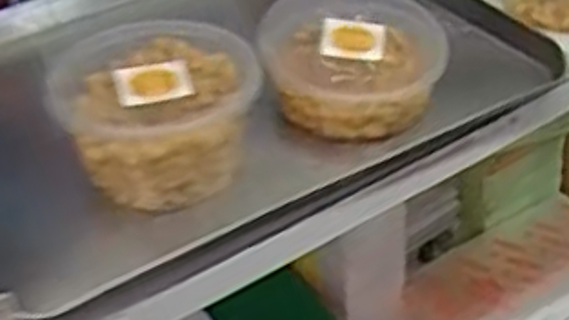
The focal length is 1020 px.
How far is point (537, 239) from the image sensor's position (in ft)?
3.083

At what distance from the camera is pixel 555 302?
881 mm

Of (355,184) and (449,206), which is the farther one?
(449,206)

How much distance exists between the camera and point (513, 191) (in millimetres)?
956

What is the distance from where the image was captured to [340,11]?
672mm

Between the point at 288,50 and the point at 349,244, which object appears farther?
the point at 349,244

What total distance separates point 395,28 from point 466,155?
0.095m

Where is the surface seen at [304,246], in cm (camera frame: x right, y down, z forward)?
(1.1, 4.9, 58.6)

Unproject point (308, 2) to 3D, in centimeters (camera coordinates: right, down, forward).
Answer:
(1.5, -10.1, 66.7)

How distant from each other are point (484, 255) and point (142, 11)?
37.5 cm

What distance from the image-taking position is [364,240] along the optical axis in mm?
807

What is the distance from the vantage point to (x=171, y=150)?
554 mm

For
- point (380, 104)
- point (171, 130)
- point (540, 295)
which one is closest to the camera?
point (171, 130)

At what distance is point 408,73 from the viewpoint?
648 mm

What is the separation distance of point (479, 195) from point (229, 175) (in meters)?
0.388

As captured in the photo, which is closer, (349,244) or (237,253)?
(237,253)

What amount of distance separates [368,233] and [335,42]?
21.6cm

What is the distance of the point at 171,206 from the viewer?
23.01 inches

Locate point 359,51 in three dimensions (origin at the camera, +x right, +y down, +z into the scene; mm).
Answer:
(47, -67, 641)

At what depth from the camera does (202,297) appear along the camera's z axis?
0.556 meters

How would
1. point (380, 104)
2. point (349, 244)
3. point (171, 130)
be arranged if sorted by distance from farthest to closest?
point (349, 244) > point (380, 104) > point (171, 130)

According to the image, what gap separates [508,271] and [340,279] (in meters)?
0.191

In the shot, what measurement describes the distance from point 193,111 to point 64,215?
9.9 centimetres
